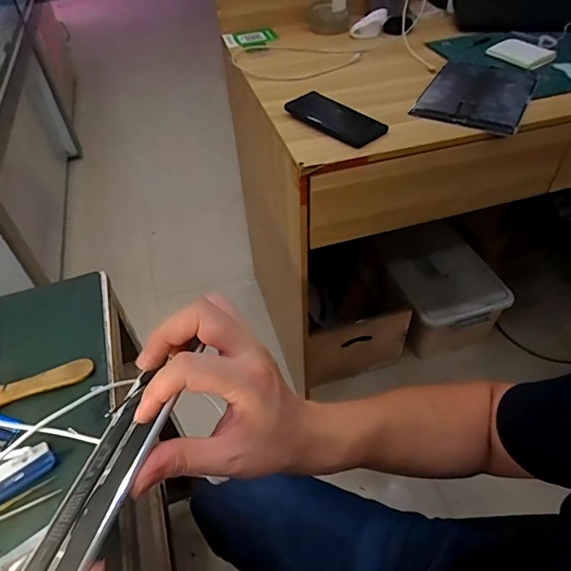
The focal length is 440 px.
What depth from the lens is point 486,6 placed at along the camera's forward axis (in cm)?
95.1

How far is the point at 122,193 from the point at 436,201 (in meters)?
1.567

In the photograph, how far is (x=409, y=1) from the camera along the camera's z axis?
104.1cm

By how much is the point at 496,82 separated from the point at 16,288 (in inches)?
47.58

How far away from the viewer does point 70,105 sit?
2278 mm

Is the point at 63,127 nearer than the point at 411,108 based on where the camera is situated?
No

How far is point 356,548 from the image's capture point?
1.724 feet

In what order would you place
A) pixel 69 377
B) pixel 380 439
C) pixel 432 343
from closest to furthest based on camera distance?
pixel 380 439, pixel 69 377, pixel 432 343

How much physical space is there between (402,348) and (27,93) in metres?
1.833

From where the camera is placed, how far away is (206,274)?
146.1 centimetres

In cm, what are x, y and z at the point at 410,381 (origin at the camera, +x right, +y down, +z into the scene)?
(37.4, 28.7, 130.9)

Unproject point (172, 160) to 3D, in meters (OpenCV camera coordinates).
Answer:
(-0.491, -0.541, 1.895)

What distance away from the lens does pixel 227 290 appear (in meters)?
1.458

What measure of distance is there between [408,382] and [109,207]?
4.668ft

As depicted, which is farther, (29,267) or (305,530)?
(29,267)

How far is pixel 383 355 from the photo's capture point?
4.069ft

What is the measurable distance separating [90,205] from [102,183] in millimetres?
193

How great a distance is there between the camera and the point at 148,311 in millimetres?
1426

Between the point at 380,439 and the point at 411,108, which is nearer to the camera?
the point at 380,439

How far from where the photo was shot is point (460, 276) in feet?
4.073

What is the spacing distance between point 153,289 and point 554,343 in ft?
4.084

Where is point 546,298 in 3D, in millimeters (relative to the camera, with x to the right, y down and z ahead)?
(866, 42, 1452)

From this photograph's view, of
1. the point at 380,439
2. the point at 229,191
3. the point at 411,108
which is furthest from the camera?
the point at 229,191
